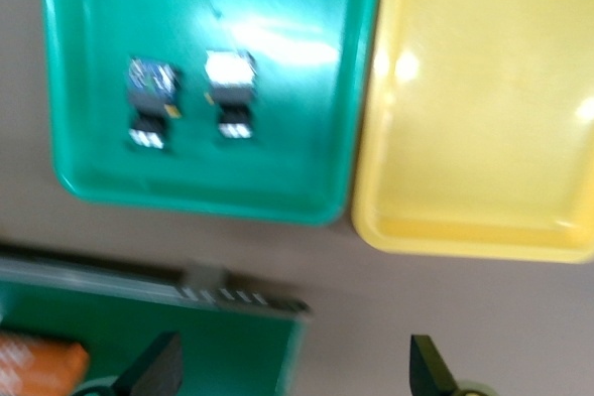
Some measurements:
Question: What sign is the yellow tray at [502, 140]'s horizontal offset from centre if rightward counts as positive, negative or positive?
A. positive B. negative
Answer: A. positive

Question: I want a half-size crop that excludes the part of the yellow tray at [502, 140]. Which half do I discard, left or right?
A. left B. right
Answer: B. right

